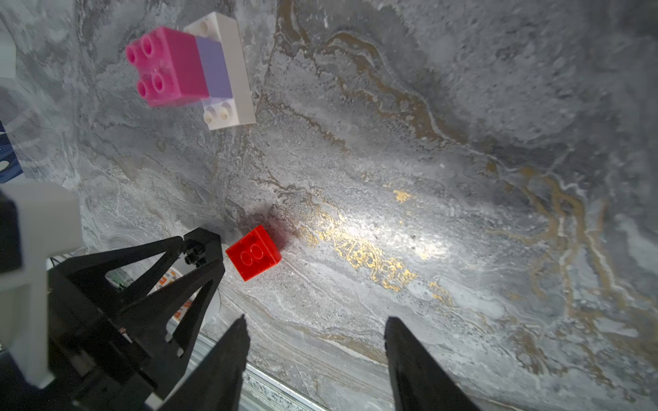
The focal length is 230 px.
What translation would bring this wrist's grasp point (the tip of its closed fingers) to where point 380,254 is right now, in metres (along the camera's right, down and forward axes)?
(0.043, -0.015, 0.069)

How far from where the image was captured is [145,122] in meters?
0.234

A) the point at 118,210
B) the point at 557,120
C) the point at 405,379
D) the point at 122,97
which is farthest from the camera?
the point at 118,210

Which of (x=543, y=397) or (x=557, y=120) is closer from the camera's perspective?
(x=557, y=120)

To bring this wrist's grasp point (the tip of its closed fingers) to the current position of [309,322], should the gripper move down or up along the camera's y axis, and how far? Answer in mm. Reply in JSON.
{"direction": "down", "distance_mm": 57}

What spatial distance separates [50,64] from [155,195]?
0.201m

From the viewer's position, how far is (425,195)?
0.456 feet

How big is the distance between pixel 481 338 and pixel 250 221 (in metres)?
0.193

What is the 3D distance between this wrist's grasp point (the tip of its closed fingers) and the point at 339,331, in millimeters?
127

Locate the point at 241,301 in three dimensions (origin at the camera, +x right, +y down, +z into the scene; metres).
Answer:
(-0.087, 0.105, 0.259)

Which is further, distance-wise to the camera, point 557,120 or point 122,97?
point 122,97

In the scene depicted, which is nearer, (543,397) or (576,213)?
(576,213)

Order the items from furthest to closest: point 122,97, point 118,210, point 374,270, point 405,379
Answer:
1. point 118,210
2. point 122,97
3. point 374,270
4. point 405,379

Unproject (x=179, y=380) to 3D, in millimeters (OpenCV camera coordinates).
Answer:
(-98, 117, 161)

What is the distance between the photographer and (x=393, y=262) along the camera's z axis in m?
0.162

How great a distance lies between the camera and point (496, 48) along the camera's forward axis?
10.6cm

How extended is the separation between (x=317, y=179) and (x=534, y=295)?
0.474 ft

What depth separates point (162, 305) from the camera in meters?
0.162

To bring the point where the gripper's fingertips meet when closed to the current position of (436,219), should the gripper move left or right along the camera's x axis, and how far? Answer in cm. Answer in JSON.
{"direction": "right", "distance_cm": 7.1}

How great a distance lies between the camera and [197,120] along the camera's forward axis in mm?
202

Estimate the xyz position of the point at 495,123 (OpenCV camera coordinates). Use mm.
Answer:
(88, -36, 114)

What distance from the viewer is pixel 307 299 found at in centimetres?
21.1

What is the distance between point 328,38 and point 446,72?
6.8 centimetres

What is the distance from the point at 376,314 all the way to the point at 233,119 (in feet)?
0.569

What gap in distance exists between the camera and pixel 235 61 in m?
0.157

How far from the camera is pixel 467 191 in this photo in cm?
12.9

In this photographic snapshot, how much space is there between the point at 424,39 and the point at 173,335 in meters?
0.244
